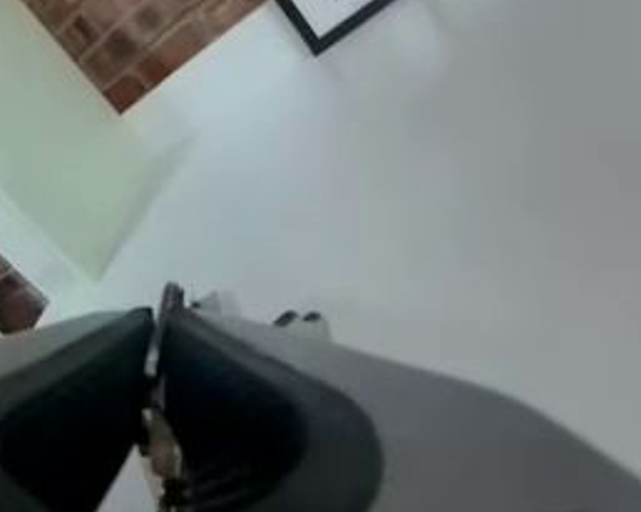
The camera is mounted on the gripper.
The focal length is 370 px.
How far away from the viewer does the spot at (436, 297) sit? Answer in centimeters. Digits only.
15.6
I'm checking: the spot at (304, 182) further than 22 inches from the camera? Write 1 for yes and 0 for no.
0
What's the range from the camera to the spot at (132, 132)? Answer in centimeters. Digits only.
42.6
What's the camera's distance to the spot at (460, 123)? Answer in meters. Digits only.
0.206
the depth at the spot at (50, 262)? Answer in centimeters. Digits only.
27.1
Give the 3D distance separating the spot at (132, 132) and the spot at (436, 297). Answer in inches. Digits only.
16.8
